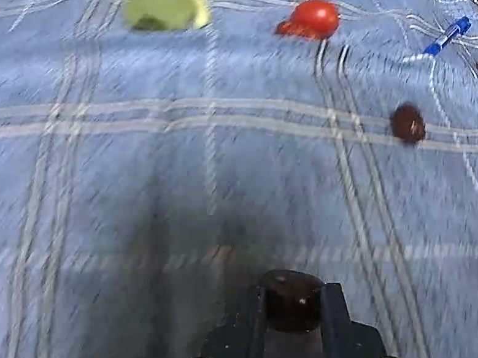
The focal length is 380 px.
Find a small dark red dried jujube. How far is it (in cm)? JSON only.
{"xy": [292, 299], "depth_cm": 12.2}
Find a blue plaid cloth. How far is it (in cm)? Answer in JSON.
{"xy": [186, 176], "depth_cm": 16.6}
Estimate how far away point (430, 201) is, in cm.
19.6
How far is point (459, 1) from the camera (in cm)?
36.6
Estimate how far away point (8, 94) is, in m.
0.167
